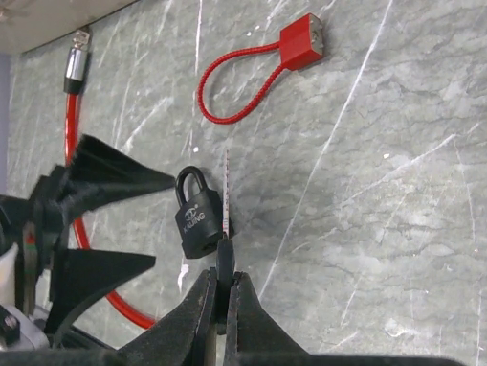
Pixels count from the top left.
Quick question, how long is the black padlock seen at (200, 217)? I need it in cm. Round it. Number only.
9
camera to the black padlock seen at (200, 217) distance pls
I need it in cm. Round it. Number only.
39
